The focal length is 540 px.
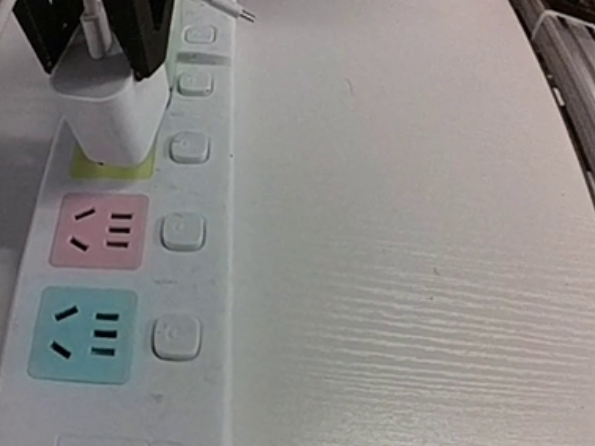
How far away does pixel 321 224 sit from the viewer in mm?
242

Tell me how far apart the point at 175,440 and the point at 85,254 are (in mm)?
74

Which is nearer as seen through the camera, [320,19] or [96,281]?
[96,281]

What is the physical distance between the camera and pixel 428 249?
244 millimetres

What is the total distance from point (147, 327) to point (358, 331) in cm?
8.7

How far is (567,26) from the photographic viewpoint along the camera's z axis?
389 millimetres

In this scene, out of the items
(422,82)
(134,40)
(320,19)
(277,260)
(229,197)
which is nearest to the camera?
(134,40)

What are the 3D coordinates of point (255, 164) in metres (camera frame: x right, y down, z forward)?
(-0.020, -0.028, 0.257)

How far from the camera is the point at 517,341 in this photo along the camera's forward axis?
0.733 feet

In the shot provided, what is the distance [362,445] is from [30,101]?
238 mm

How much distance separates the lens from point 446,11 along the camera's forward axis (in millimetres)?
382

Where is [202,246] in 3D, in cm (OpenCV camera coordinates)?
(-3.4, 0.8, 18.9)

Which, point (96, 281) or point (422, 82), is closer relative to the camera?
point (96, 281)

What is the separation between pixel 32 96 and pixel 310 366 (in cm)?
20.6

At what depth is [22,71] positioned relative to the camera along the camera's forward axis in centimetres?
27.6

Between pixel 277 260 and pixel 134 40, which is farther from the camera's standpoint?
pixel 277 260

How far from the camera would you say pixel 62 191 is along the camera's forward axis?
19.4 cm

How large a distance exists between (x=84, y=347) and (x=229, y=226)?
6.8 cm

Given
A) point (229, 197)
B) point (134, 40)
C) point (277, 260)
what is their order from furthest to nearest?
point (277, 260)
point (229, 197)
point (134, 40)

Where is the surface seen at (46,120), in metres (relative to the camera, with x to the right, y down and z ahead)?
(-0.129, -0.056, 0.255)

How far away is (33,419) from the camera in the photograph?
142 mm

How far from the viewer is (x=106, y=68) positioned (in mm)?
157

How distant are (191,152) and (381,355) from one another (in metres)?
0.111
